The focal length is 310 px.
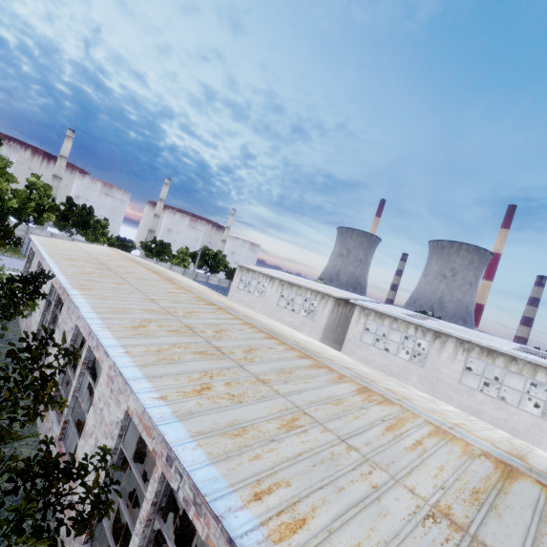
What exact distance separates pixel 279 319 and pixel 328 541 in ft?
101

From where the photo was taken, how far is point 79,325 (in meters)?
10.3

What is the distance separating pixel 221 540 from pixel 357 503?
197 cm

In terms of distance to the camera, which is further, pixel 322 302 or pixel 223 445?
pixel 322 302

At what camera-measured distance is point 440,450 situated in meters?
6.43

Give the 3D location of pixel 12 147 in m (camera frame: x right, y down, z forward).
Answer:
(-56.45, -27.05, 66.32)

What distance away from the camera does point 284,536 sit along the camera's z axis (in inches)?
142

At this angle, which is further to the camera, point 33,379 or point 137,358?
point 137,358

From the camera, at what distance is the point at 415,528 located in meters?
4.20

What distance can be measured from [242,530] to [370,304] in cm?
2727

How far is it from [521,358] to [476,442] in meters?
15.9

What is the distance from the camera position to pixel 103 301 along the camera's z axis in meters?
11.4

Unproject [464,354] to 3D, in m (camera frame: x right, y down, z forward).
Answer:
(13.41, 5.78, 21.45)

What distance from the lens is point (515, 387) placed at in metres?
31.5

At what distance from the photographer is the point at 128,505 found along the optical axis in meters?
9.00

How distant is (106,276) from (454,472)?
53.1ft

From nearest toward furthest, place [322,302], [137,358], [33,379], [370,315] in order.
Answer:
[33,379], [137,358], [370,315], [322,302]

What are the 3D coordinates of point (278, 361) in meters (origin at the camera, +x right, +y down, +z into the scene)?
(0.14, 2.75, 9.41)

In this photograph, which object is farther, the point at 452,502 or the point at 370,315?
the point at 370,315

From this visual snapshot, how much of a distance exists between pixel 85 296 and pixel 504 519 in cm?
1301

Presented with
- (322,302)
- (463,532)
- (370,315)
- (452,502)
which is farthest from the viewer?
(322,302)

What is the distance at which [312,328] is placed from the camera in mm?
30829

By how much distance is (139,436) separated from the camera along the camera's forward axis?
483 inches
